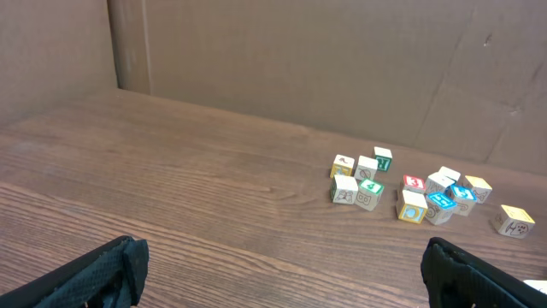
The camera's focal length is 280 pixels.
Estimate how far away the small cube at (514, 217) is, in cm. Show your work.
Real size: about 4.3 cm
Edges: (504, 234), (521, 209)
Apparent size = sqrt((521 - 504)^2 + (234 - 209)^2) = 30 px
Depth = focal length * real size / apparent size = 280 * 4.3 / 30 = 40.1 cm
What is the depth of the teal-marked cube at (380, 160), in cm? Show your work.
Real size: about 3.8 cm
Edges: (379, 169), (384, 148)
Apparent size = sqrt((384 - 379)^2 + (169 - 148)^2) = 22 px
Depth = focal length * real size / apparent size = 280 * 3.8 / 22 = 48.4 cm
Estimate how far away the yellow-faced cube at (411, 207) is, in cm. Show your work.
Real size: about 4.1 cm
Edges: (408, 220), (415, 192)
Apparent size = sqrt((415 - 408)^2 + (220 - 192)^2) = 29 px
Depth = focal length * real size / apparent size = 280 * 4.1 / 29 = 39.6 cm
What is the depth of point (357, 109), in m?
0.604
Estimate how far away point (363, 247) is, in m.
0.332
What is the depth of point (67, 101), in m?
0.595
